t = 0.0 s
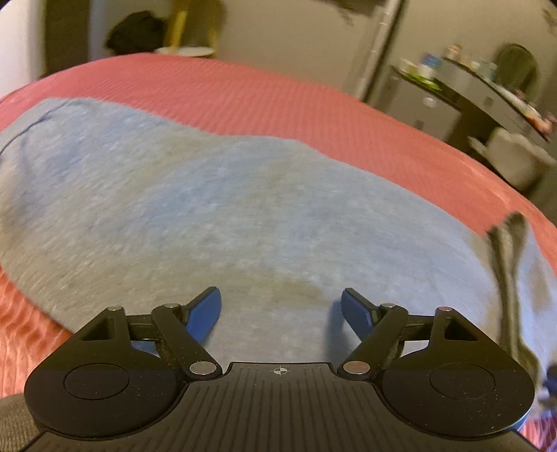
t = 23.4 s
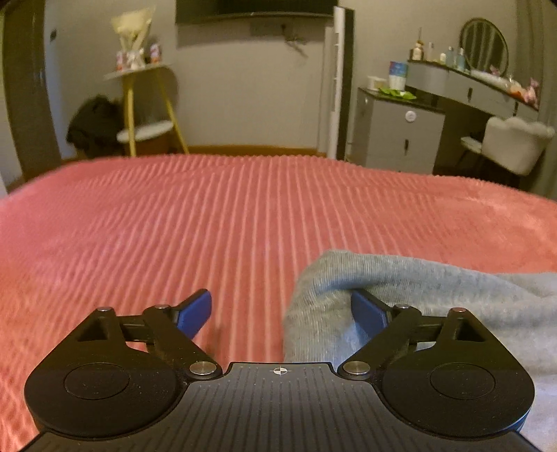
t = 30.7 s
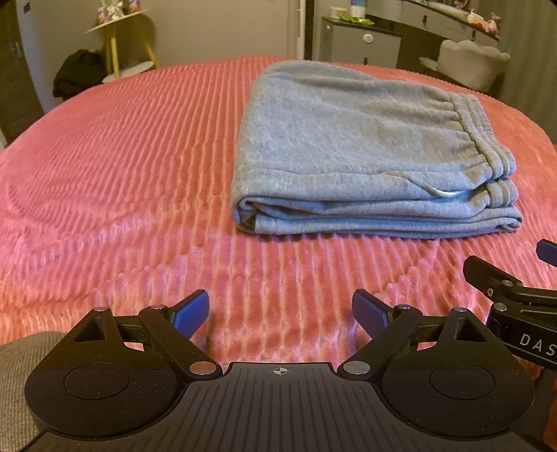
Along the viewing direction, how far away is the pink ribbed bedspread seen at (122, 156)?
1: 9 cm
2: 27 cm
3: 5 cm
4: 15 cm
2
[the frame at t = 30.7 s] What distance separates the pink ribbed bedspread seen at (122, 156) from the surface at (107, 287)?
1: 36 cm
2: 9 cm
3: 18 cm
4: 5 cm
3
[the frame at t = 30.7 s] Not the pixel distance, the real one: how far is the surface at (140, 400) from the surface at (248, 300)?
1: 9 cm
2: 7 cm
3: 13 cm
3
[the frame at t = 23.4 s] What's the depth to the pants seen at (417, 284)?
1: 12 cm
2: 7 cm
1
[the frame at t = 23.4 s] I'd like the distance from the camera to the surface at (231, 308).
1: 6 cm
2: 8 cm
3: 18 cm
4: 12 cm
3
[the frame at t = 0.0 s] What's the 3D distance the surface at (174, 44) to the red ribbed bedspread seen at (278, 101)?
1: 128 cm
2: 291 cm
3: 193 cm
1
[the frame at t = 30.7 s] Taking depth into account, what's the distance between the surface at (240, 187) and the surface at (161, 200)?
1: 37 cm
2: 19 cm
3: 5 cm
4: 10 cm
4
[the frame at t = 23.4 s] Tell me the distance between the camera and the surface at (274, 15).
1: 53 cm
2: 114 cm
2
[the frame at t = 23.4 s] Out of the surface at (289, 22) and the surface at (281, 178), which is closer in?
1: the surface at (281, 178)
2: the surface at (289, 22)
1
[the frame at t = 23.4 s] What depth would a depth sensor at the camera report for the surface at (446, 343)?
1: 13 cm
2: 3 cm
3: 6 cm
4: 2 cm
3
